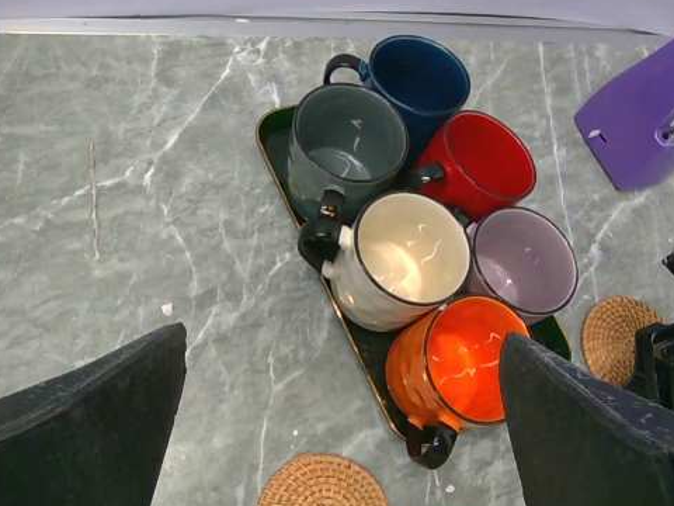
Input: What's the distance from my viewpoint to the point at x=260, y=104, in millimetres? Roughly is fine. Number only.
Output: 523
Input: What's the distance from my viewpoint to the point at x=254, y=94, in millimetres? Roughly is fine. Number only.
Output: 526
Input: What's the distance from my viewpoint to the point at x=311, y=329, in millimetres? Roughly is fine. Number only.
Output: 442
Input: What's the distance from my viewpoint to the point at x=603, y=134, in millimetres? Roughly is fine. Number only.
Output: 578
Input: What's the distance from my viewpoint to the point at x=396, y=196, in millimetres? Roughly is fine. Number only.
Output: 396
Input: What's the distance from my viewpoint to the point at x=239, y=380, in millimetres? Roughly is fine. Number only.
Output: 414
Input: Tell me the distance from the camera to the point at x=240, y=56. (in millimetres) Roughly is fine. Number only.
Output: 542
